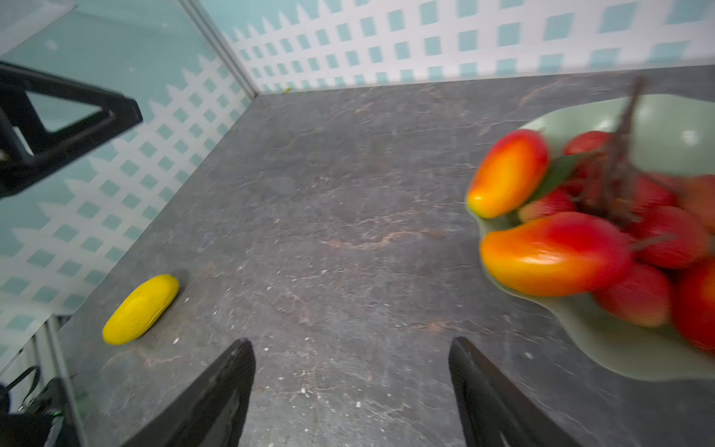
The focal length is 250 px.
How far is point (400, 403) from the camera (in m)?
0.23
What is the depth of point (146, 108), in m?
0.63
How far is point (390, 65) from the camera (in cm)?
52.4
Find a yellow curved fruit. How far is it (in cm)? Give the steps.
Pixel: (140, 309)
Endpoints: (127, 297), (155, 322)
Apparent span = √((155 - 127)² + (322 - 297)²) = 38 px
True span ≈ 5.6 cm
Distance from the camera = focal length × true span / apparent span = 250 × 5.6 / 38 = 36.8 cm
